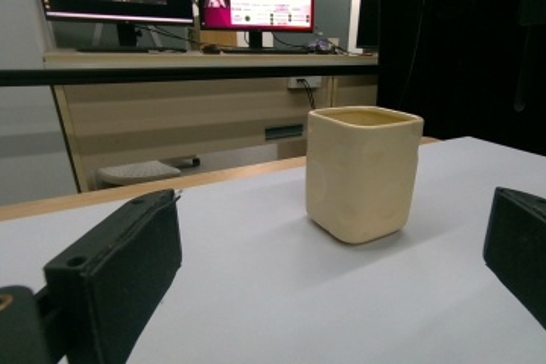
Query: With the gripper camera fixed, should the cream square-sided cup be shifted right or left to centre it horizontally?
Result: left
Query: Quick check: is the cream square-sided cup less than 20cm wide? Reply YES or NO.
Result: YES
